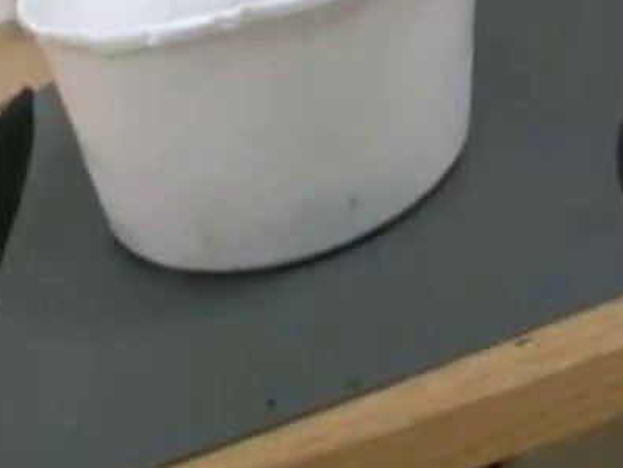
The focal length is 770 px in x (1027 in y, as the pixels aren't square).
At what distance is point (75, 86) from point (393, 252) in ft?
0.468

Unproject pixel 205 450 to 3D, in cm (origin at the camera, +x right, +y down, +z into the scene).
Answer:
(-3.6, 5.4, 26.2)

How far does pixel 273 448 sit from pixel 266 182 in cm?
8.2

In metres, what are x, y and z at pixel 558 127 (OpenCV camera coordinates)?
(0.116, -0.039, 0.364)

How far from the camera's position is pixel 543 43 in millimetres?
443

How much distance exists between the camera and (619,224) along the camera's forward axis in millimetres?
300

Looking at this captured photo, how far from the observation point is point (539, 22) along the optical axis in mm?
464

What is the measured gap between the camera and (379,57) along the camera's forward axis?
0.294 metres

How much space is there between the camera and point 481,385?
0.857 feet

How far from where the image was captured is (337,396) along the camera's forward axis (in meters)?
0.267

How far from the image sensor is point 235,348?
294 millimetres

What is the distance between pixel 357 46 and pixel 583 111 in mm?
142

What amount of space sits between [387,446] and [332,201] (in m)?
0.084

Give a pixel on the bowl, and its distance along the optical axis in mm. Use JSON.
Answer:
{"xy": [265, 60], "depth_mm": 278}

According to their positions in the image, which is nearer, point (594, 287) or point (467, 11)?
point (594, 287)

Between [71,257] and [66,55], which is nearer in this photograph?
[66,55]

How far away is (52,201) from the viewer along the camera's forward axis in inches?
16.75
